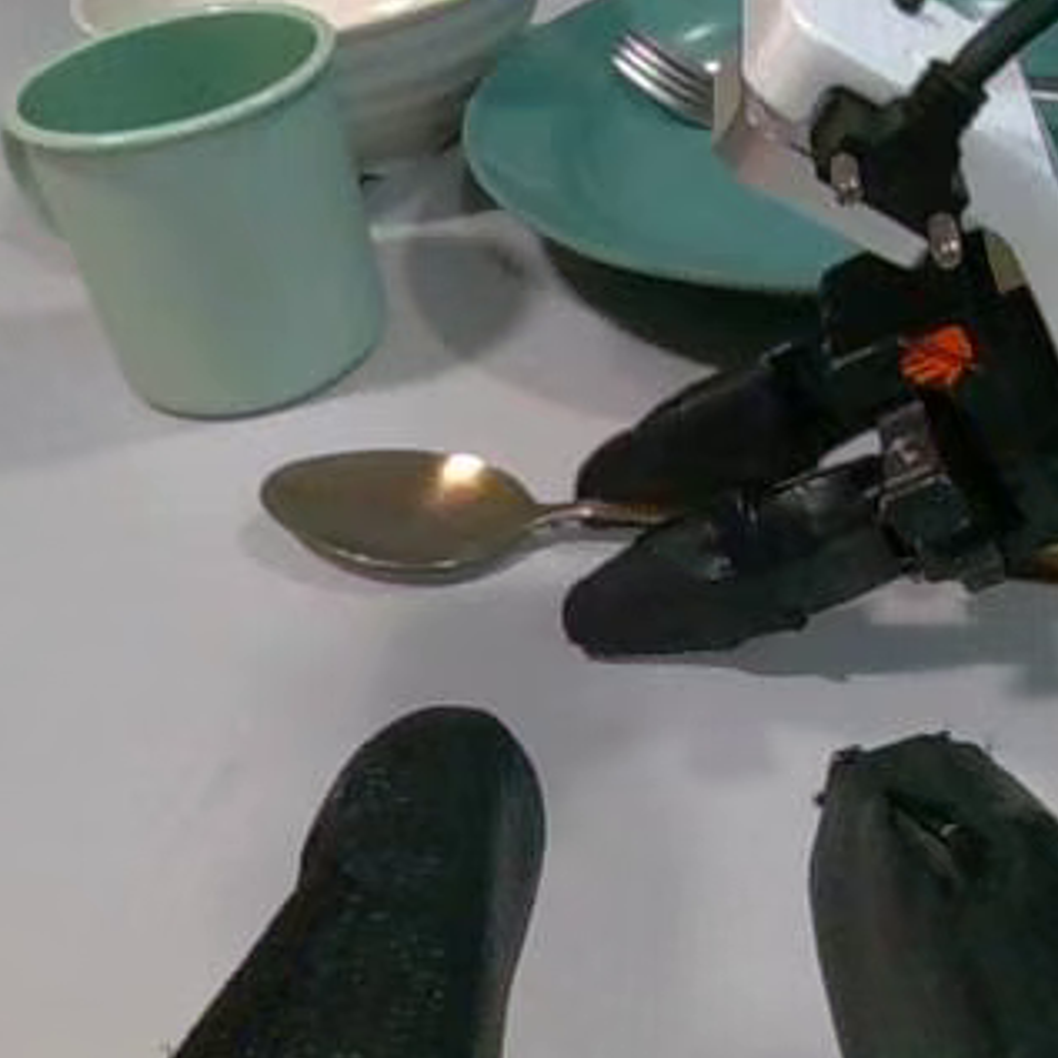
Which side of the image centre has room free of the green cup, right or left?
Right.
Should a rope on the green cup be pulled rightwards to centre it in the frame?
Yes.
